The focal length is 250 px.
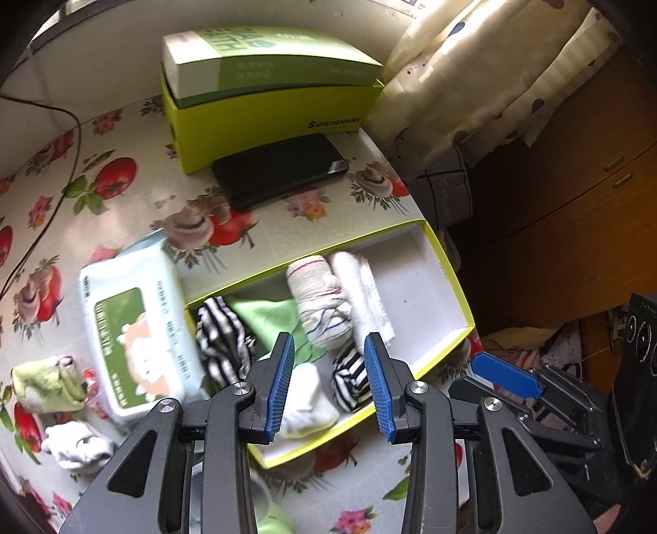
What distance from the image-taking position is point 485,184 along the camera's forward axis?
736 millimetres

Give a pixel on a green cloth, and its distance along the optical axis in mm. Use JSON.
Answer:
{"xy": [267, 314], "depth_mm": 213}

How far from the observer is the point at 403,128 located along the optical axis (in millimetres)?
351

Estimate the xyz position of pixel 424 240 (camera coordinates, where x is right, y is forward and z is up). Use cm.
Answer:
(12.6, 30.5, 4.5)

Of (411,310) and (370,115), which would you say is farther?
(370,115)

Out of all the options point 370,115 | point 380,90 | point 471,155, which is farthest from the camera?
point 471,155

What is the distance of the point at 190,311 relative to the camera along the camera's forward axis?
182 millimetres

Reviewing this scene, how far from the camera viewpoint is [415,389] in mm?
77

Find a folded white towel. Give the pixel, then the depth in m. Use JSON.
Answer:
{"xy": [364, 288], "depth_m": 0.239}

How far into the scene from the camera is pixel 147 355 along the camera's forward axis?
133 mm

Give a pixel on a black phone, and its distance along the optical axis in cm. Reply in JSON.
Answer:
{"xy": [279, 171], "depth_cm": 27.9}

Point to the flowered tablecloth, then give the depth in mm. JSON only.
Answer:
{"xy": [123, 206], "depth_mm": 212}

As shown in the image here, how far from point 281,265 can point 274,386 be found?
143 mm

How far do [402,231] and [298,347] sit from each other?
0.186 metres

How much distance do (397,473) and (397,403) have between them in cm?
25.1

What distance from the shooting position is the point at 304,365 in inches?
8.31

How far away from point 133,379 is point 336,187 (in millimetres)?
297

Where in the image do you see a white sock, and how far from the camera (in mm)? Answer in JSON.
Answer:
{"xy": [306, 397], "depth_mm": 184}

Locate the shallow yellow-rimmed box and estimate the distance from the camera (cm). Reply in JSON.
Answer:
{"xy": [446, 263], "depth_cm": 28.9}

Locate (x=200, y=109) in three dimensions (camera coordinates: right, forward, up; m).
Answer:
(-0.118, 0.176, 0.155)

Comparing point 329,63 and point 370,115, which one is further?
point 370,115

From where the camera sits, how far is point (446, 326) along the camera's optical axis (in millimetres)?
297

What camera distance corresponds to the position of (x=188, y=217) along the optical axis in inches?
9.30
